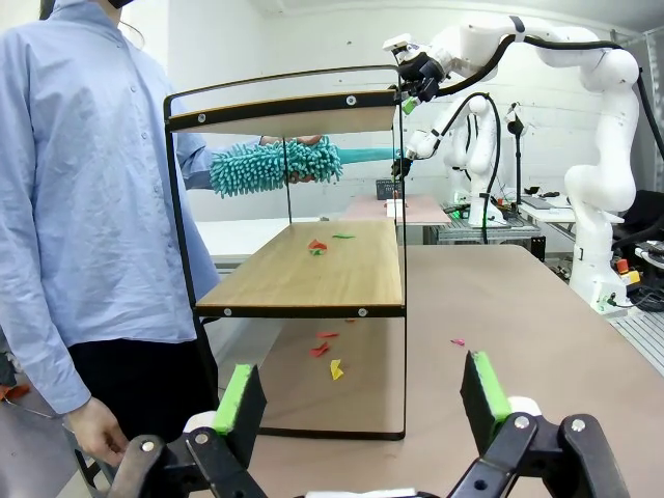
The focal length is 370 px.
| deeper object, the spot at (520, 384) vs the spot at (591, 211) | the spot at (591, 211) |
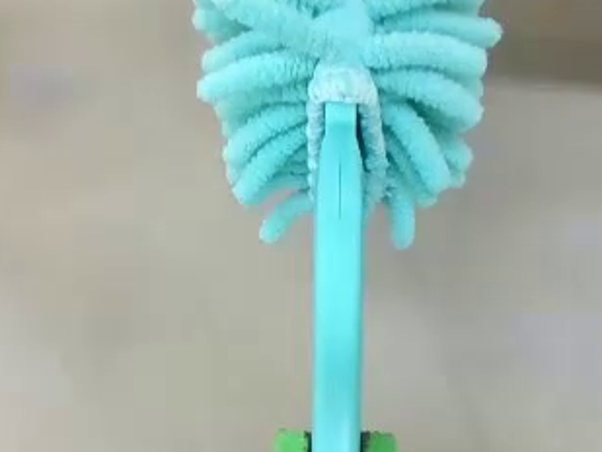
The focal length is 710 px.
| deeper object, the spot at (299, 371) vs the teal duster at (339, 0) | the spot at (299, 371) |
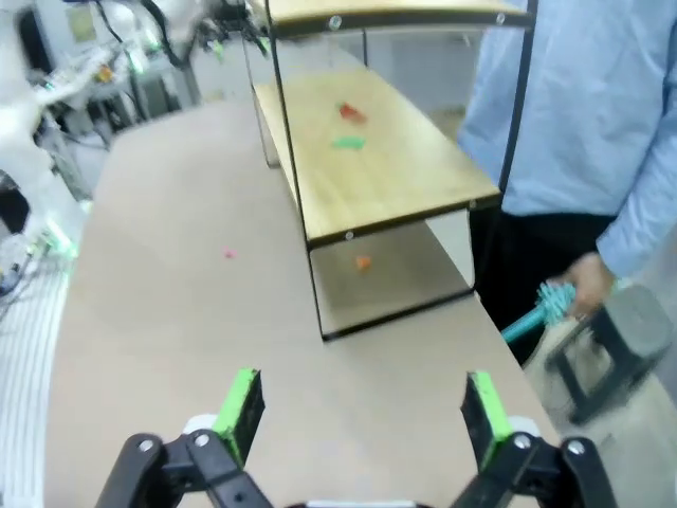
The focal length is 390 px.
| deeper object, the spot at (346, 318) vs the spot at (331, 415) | the spot at (346, 318) |
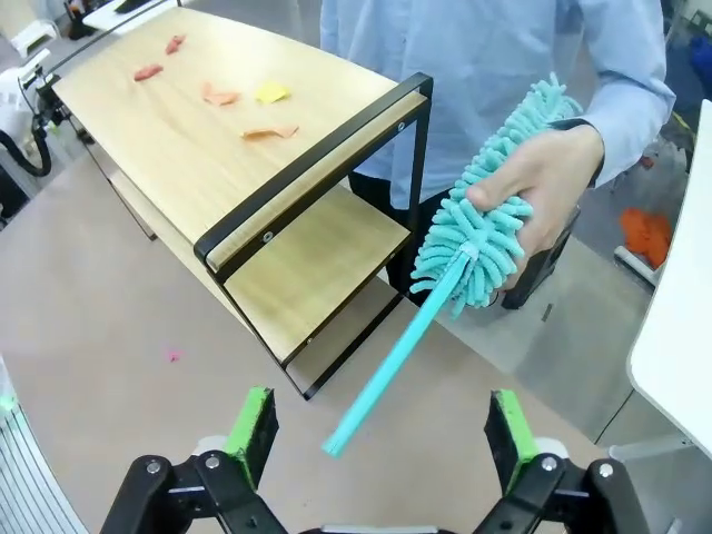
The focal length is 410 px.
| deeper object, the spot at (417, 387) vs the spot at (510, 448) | the spot at (417, 387) |
